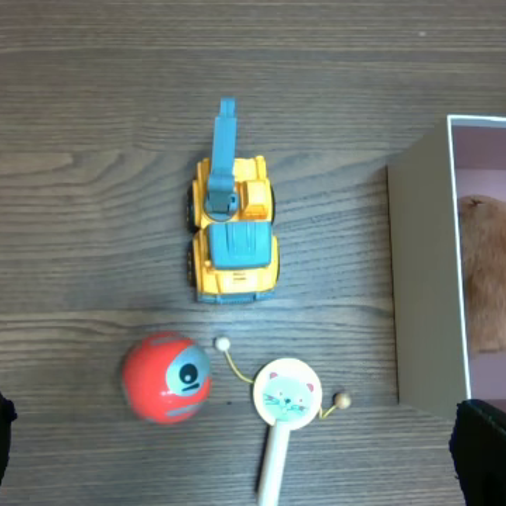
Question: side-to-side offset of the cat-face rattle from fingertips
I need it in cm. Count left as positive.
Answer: -3.8

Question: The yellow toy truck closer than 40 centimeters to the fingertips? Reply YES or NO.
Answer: YES

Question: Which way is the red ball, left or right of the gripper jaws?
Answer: left

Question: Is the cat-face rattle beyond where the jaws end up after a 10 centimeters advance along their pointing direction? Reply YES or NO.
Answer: YES

